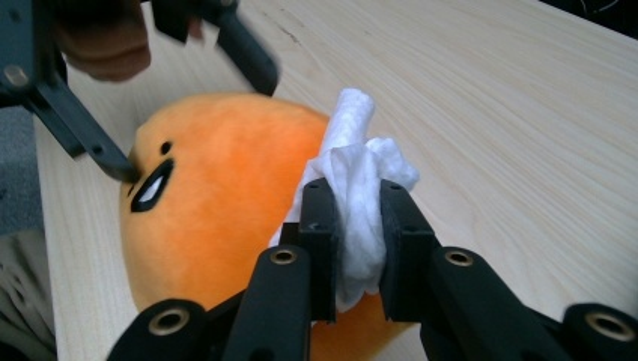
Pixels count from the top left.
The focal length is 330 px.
### Which is nearest the camera out of the toy at (218, 196) and the crumpled white wipe at (354, 196)?
crumpled white wipe

### Which is nearest the camera out of point (470, 21) and point (92, 75)?
point (92, 75)

### Which is nearest the camera out of point (41, 182) and point (221, 277)?
point (221, 277)

### Which is nearest the camera out of point (268, 173) and point (599, 263)?
point (268, 173)

### Can you tell how far point (62, 257) is from the camera, in centimeters? Roughly is fine.
20

